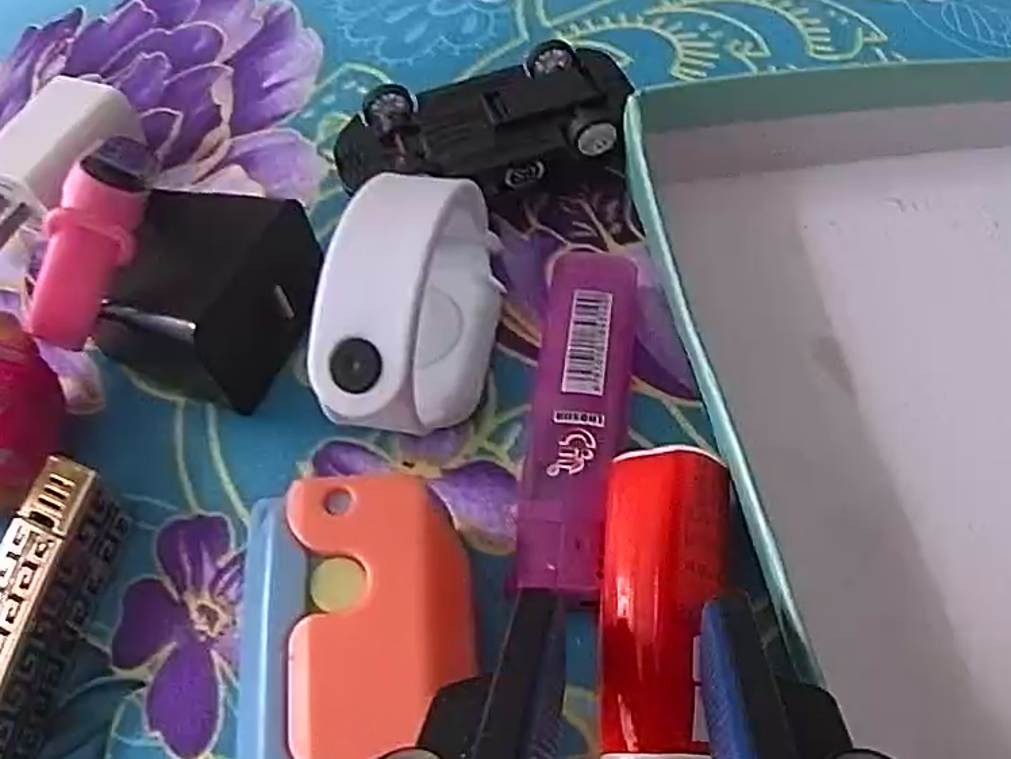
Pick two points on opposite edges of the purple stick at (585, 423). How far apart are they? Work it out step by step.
Physical span ≈ 1.9 cm
Edges: (529, 417), (626, 428)
Apparent span = √((626 − 529)² + (428 − 417)²) = 98 px
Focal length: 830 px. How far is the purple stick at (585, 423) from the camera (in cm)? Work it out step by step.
Distance from the camera = focal length × physical span / apparent span = 830 × 1.9 / 98 = 16.1 cm
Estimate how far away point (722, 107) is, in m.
0.19
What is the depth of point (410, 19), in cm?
24.2
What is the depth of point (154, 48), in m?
0.24
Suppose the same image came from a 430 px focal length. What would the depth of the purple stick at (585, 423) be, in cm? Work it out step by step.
Distance from the camera = focal length × physical span / apparent span = 430 × 1.9 / 98 = 8.3 cm
